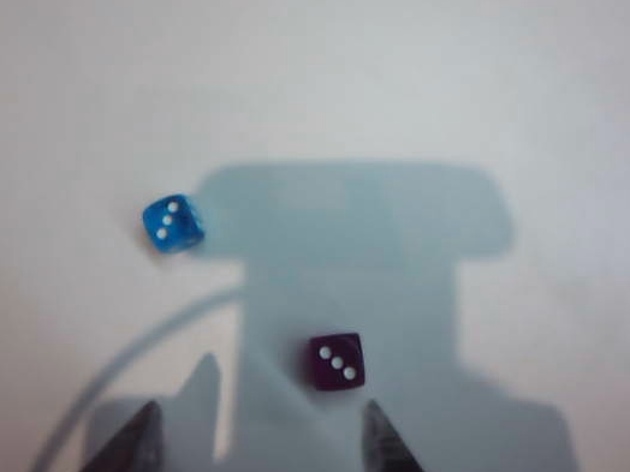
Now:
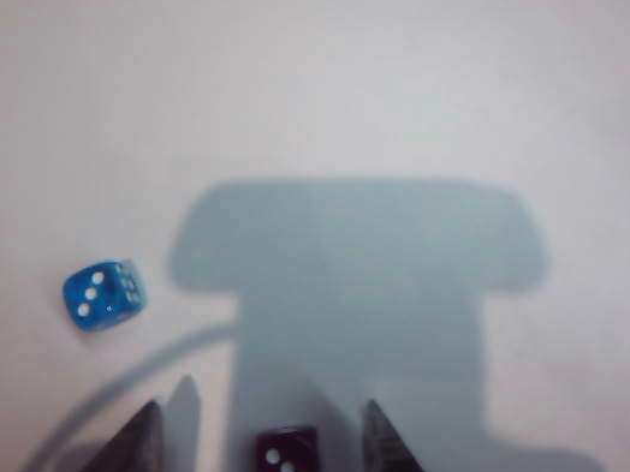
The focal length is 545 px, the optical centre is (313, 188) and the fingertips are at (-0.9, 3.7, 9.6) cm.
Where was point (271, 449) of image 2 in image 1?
[323, 347]
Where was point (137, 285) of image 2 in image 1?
[201, 217]
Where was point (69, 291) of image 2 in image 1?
[148, 216]
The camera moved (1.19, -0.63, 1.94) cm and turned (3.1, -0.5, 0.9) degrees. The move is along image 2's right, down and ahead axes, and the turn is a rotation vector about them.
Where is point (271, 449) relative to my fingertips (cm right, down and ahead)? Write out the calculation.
Match in image 1: (323, 347)
Lens distortion: small
With the camera's turn undone = (323, 347) rotated by (-3.1, 0.5, -0.9) degrees = (331, 379)
Parallax in y = 379 - 449 = -70 px
Pixels from centre = 379 - 188 = 191 px
Depth = (focal length · move down - pixels from centre · move ahead) / parallax = (545 · (-0.63) - 191 · 1.94) / (-70) = (-343.35 - 370.54) / (-70) = -713.89 / (-70) = 10.2 cm
Right of the camera = (x - centre x) · depth / focal length = (271 - 313) · 10.2 / 545 = -0.8 cm
Down from the camera = (y - centre y) · depth / focal length = (449 - 188) · 10.2 / 545 = 4.9 cm
Offset = (right, down, depth) - fingertips = (-0.8, 4.9, 10.2) - (-0.9, 3.7, 9.6) = (0.1, 1.2, 0.6) cm
Between the fingers? maybe
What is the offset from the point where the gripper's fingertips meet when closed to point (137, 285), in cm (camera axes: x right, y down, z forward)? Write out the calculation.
Match in image 1: (201, 217)
Lens distortion: small
With the camera's turn undone = (201, 217) rotated by (-3.1, 0.5, -0.9) degrees = (206, 248)
Parallax in x = 206 - 137 = 69 px
Pixels from centre = 206 - 313 = -107 px
Depth = (focal length · move right - pixels from centre · move ahead) / parallax = (545 · 1.19 - (-107) · 1.94) / 69 = (648.55 - (-207.58)) / 69 = 856.13 / 69 = 12.4 cm
Right of the camera = (x - centre x) · depth / focal length = (137 - 313) · 12.4 / 545 = -4.0 cm
Down from the camera = (y - centre y) · depth / focal length = (285 - 188) · 12.4 / 545 = 2.2 cm
Offset = (right, down, depth) - fingertips = (-4.0, 2.2, 12.4) - (-0.9, 3.7, 9.6) = (-3.1, -1.5, 2.8) cm
Between the fingers? no
